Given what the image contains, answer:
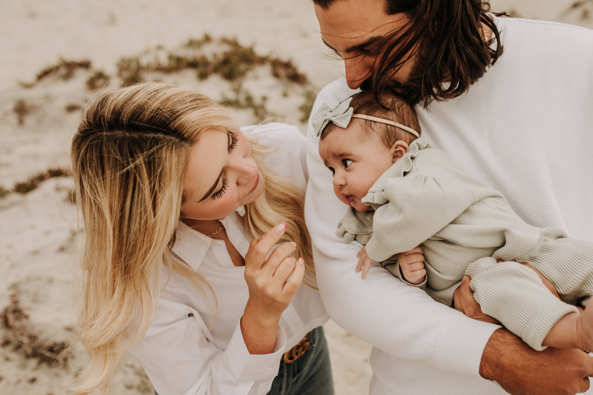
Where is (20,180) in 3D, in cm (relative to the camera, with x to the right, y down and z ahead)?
(-435, -28, 726)

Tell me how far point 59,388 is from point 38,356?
0.40 metres

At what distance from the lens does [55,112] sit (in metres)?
2.54

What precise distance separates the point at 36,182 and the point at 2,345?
11.0 feet

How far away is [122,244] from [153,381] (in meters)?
0.68

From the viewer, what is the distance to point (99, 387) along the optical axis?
2.02 m

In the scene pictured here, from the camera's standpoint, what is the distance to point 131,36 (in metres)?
12.7

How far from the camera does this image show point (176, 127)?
178 cm

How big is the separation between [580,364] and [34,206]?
676 cm

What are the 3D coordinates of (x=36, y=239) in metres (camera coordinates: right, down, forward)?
(-3.20, 0.51, 5.68)

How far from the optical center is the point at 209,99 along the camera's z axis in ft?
6.64

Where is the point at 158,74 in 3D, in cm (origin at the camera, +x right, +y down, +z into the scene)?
(-271, -244, 881)

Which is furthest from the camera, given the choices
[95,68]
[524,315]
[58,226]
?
[95,68]

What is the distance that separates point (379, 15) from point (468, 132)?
1.95ft

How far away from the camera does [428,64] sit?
1.75 m

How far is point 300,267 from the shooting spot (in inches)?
68.7

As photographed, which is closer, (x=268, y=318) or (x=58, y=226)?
(x=268, y=318)

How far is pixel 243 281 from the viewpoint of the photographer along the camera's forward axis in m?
2.15

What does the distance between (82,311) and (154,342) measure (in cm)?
42

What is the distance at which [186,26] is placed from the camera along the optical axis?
13.0 metres

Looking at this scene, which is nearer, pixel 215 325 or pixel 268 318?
pixel 268 318

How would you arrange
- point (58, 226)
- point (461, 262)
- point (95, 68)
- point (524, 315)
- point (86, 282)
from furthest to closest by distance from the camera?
point (95, 68), point (58, 226), point (86, 282), point (461, 262), point (524, 315)

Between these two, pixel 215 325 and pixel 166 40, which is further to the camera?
pixel 166 40
